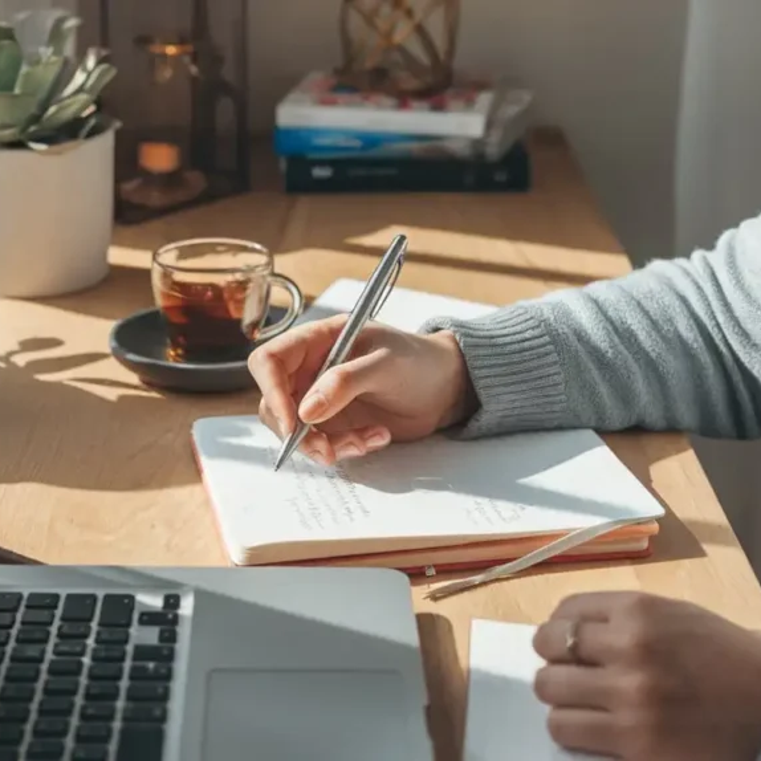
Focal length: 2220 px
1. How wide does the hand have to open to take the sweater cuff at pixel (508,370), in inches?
2.6 in, roughly.
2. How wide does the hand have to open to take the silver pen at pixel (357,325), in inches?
0.3 in, roughly.
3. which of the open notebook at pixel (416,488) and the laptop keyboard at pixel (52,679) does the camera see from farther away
The open notebook is the more distant one.
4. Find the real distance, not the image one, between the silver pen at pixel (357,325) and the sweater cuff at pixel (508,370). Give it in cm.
About 8.4 cm.
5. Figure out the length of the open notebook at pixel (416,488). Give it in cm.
It measures roughly 21.8 cm.
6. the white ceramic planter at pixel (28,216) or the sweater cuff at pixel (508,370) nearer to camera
Looks like the sweater cuff.
